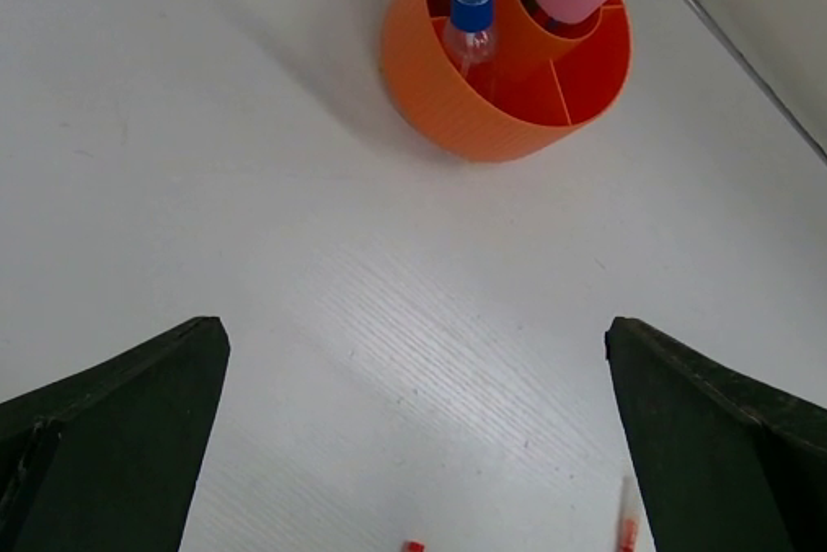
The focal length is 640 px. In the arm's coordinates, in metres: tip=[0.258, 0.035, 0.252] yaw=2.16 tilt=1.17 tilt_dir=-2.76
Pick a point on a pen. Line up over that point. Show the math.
Pen: at (413, 549)
Spot straight below the gripper: (251, 378)
Gap right in the image ≈ 0.102 m
Gap up in the image ≈ -0.101 m
Image right, in the arm's axes = (cos(yaw), sin(yaw)) = (cos(2.16), sin(2.16)) = (-0.556, 0.831)
Image up, in the arm's axes = (-sin(yaw), cos(yaw)) = (-0.831, -0.556)
Move = gap right · image right + gap up · image up = 0.102 · (-0.556, 0.831) + (-0.101) · (-0.831, -0.556) = (0.027, 0.141) m
Target = tip + move = (0.258, 0.035) + (0.027, 0.141) = (0.285, 0.176) m
Length of the move = √(0.027² + 0.141²) = 0.144 m
Already lined up (within 0.02 m)? 0.144 ≥ 0.02, so no
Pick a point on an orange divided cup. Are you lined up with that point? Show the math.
Orange divided cup: at (588, 80)
Spot straight below the gripper: (251, 378)
Gap right in the image ≈ 0.192 m
Gap up in the image ≈ 0.193 m
Image right, in the arm's axes = (cos(yaw), sin(yaw)) = (cos(2.16), sin(2.16)) = (-0.556, 0.831)
Image up, in the arm's axes = (-sin(yaw), cos(yaw)) = (-0.831, -0.556)
Move = gap right · image right + gap up · image up = 0.192 · (-0.556, 0.831) + 0.193 · (-0.831, -0.556) = (-0.267, 0.052) m
Target = tip + move = (0.258, 0.035) + (-0.267, 0.052) = (-0.009, 0.087) m
Length of the move = √((-0.267)² + 0.052²) = 0.272 m
Lined up (within 0.02 m)? 0.272 ≥ 0.02, so no
